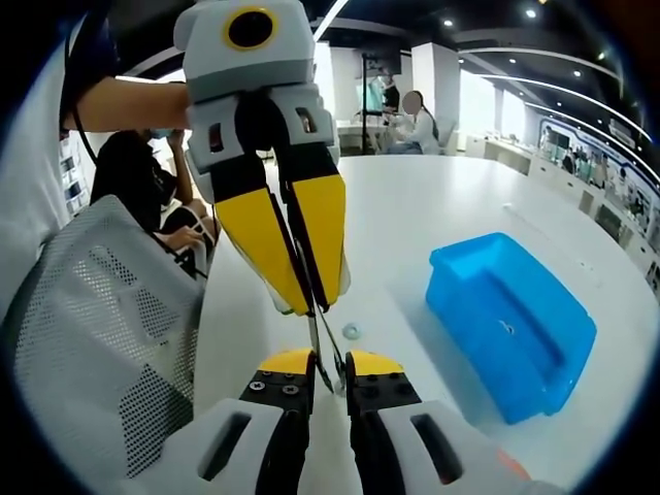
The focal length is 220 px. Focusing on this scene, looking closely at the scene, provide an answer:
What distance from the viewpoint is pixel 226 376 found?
0.14 m

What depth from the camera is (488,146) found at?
2.12m

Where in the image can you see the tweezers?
(317,340)

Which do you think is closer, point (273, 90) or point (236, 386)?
point (273, 90)

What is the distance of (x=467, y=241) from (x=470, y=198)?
0.963ft

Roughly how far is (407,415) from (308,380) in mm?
41

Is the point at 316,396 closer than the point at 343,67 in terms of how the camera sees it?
Yes

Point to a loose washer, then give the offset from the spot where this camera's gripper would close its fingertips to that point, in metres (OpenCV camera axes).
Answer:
[351, 330], offset (0.012, 0.004, 0.050)

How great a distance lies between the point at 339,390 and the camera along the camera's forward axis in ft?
0.44

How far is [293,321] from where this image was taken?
185 mm

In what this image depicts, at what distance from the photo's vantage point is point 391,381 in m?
0.07

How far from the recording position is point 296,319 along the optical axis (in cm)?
18.7

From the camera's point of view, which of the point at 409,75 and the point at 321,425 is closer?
the point at 321,425

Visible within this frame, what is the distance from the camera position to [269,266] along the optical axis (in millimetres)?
71

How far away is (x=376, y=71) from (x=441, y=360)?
6.667 ft

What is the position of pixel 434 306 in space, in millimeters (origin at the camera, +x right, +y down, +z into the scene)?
(93, 49, 179)

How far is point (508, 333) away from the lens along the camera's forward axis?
3.86 inches

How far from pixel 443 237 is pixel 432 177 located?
29.3 centimetres

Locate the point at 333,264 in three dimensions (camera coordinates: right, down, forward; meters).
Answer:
(0.000, 0.004, 0.075)
